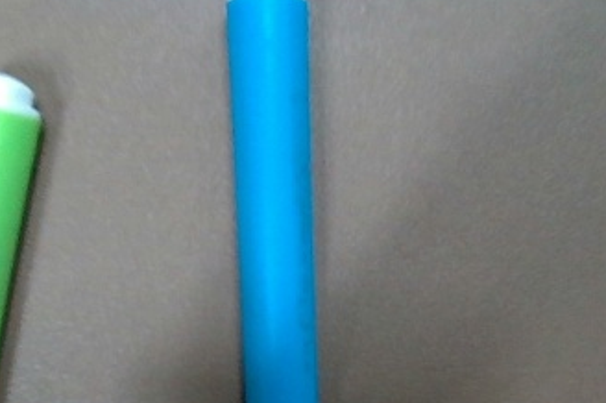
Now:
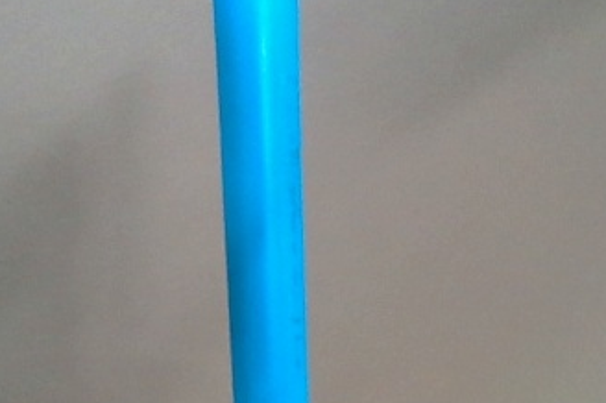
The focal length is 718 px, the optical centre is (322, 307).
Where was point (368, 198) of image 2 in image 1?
out of view
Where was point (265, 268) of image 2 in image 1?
moved
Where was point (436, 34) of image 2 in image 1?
out of view
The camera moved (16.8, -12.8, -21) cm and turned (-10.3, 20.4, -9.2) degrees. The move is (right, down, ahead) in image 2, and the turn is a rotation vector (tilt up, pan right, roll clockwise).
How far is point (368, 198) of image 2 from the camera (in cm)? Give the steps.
Same point in image 1: out of view, so can't triangulate
Depth ≈ 38.3 cm
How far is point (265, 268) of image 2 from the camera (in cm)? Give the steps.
Same point in image 1: it moved, so can't triangulate
Depth ≈ 13.2 cm
